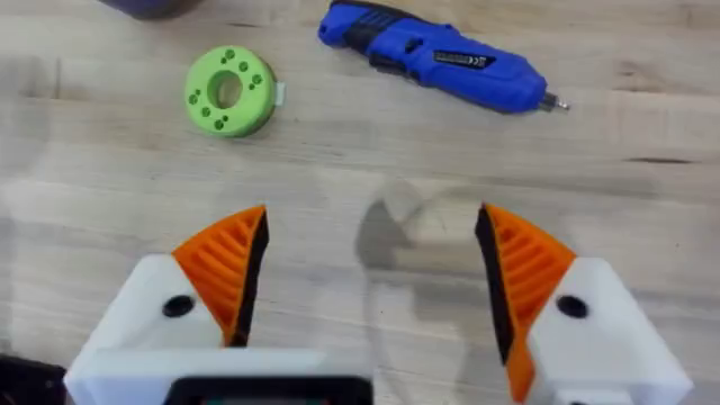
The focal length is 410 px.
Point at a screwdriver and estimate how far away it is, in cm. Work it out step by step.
Location: (439, 59)
Endpoints: (437, 87), (457, 29)
Size in the image = √((457 - 437)² + (87 - 29)²) = 61 px
Real size ≈ 5.1 cm
Distance = focal length · real size / size in the image = 410 · 5.1 / 61 = 34.3 cm
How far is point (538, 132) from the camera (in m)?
0.369
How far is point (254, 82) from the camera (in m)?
0.398
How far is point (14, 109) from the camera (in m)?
0.464
